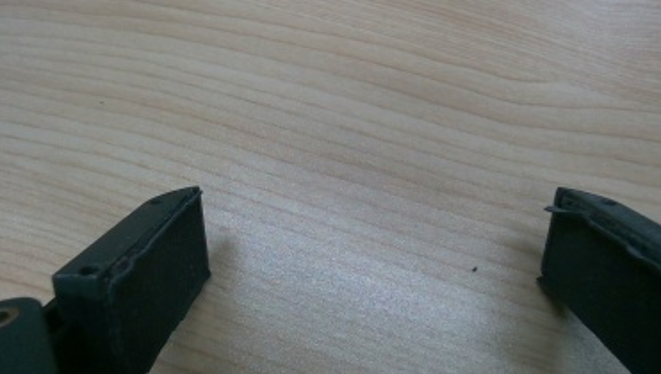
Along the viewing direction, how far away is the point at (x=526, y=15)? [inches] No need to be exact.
5
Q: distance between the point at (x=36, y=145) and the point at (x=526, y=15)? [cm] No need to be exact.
17
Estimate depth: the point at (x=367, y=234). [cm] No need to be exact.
10
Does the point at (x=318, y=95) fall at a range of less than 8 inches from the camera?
yes
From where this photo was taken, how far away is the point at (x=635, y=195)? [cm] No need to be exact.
11
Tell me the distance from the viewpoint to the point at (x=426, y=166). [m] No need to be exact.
0.11
